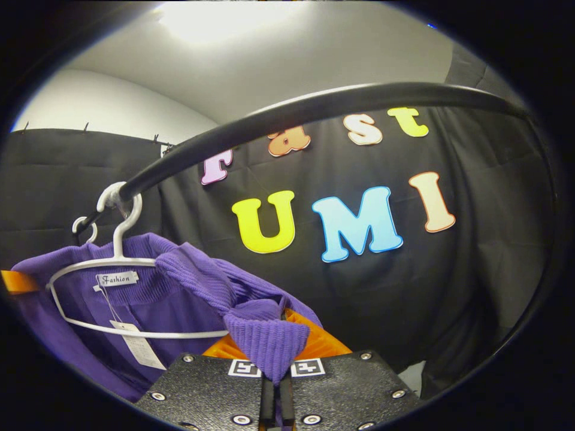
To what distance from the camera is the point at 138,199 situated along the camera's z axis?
0.500 feet

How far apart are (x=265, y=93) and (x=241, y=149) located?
6.926ft

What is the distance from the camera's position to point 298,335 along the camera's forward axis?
0.266 feet

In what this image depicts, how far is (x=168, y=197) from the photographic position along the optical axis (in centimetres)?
102.5

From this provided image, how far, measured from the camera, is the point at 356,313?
2.226ft

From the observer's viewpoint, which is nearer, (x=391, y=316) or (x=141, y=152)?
(x=391, y=316)

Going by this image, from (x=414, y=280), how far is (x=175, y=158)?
895 millimetres

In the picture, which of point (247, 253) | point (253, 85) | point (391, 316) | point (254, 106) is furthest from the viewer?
point (254, 106)

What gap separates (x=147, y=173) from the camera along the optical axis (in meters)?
0.13

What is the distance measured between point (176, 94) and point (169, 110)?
1.248 feet

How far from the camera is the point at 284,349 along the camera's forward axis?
0.07 metres

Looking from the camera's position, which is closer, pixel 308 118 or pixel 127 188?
pixel 308 118

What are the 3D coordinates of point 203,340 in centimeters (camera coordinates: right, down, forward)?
(-7.5, 13.0, 12.9)

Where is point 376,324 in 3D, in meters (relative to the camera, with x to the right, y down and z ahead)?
(0.392, 0.523, 0.642)

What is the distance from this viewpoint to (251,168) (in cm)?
99.6

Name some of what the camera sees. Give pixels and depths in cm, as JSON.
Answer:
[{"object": "sweater", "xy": [266, 341], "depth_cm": 7.6}]

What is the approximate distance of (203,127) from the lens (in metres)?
2.35

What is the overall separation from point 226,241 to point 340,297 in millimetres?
622
